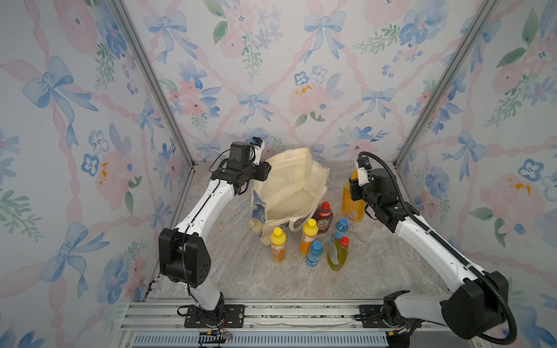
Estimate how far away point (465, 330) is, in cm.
41.8
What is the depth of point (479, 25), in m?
0.733
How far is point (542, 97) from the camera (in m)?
0.569
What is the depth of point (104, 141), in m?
0.645
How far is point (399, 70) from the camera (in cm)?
88.5
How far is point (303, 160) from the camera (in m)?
0.928
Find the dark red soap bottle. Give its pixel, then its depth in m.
(323, 218), 0.872 m
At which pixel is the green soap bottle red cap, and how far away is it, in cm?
(337, 254), 78.2 cm
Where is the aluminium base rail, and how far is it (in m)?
(269, 323), 0.749 m
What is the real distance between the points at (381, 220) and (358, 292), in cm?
37.8
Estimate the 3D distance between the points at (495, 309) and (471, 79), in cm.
78.2
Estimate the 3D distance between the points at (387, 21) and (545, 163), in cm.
64.4
